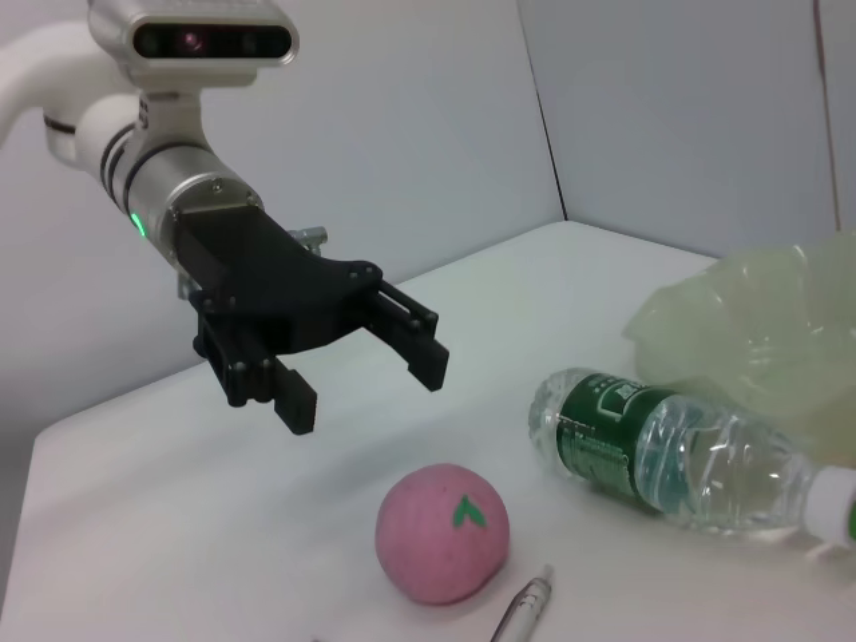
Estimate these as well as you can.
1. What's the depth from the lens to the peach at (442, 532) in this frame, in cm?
The depth is 39 cm.
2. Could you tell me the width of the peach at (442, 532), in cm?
About 7 cm.
